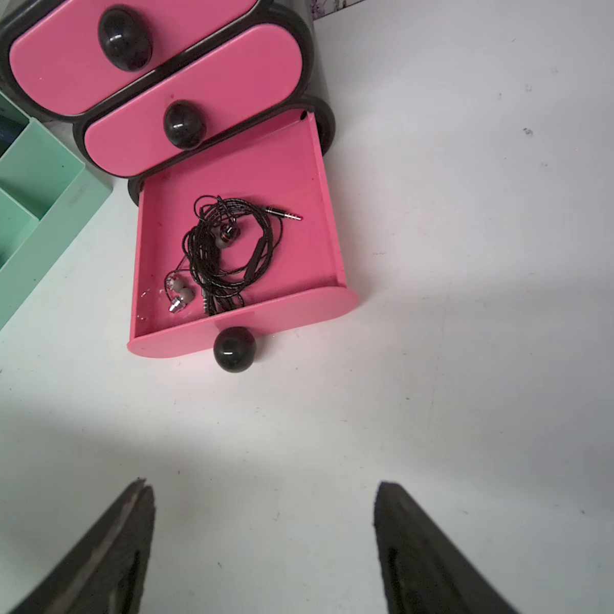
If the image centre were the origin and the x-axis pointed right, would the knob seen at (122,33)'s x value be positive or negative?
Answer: negative
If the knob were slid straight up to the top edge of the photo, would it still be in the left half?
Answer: yes
